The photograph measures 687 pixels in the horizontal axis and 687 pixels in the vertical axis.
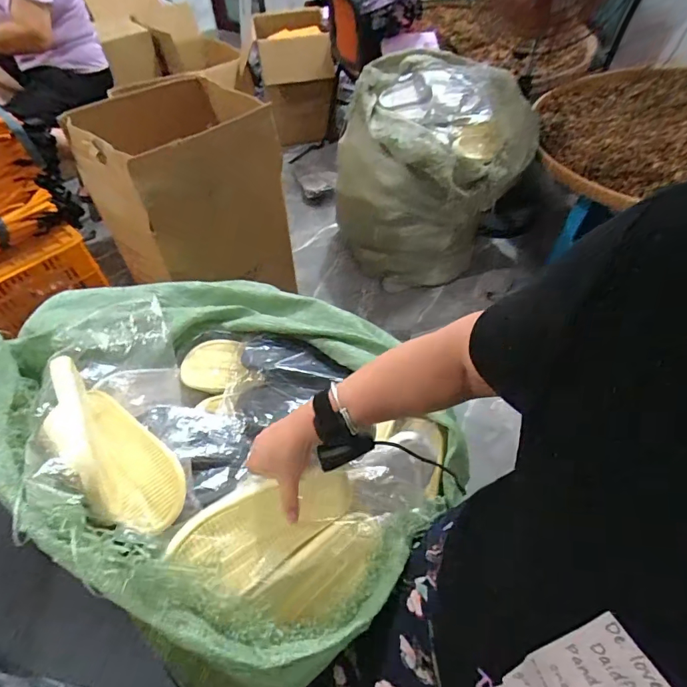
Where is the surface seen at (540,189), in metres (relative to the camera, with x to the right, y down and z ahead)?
(0.775, -0.606, 1.728)

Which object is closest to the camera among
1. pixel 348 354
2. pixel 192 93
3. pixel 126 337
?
pixel 126 337

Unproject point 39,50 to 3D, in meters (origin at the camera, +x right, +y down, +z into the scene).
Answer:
(-1.062, -1.022, 1.526)

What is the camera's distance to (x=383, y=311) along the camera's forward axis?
5.444 feet

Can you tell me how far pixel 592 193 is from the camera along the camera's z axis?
1.374m

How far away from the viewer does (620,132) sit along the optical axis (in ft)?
5.281

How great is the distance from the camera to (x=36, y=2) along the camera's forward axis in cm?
142.1

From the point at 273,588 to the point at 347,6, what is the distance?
2.053 metres

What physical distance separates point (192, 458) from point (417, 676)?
43.2cm

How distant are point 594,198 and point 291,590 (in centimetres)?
143.0

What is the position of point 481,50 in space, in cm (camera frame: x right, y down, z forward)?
(63.7, -135.2, 203.7)

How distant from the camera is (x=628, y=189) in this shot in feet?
4.433

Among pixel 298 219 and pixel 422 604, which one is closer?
pixel 422 604

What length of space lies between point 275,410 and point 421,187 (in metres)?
1.008

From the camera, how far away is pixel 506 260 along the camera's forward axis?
201.2 cm

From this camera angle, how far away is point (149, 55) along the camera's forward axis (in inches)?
90.97

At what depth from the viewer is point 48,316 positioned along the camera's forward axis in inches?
28.70

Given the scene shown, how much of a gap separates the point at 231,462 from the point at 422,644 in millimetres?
386

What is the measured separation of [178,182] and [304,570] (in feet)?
3.273

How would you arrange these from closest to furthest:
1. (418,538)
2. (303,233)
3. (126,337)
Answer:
(418,538) < (126,337) < (303,233)

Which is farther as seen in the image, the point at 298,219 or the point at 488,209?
the point at 298,219

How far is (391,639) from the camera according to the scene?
18.02 inches
